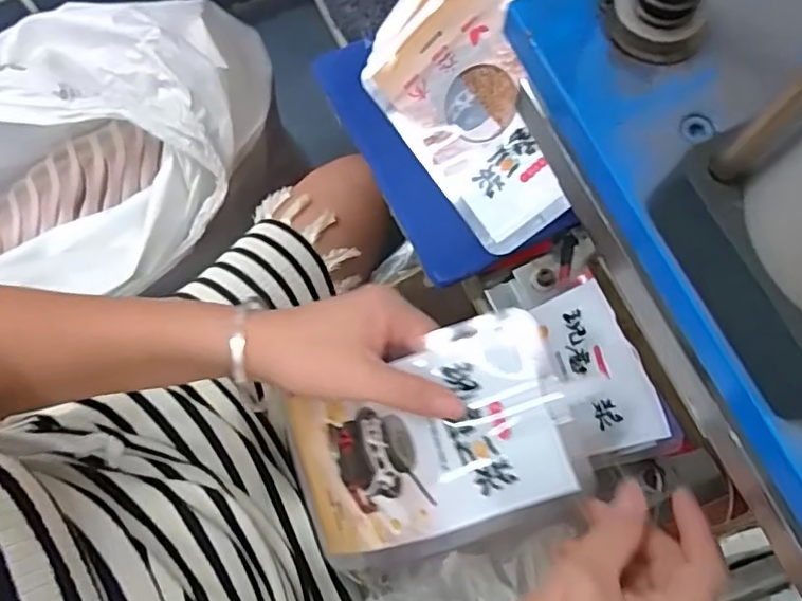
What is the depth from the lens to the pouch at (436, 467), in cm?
33.4
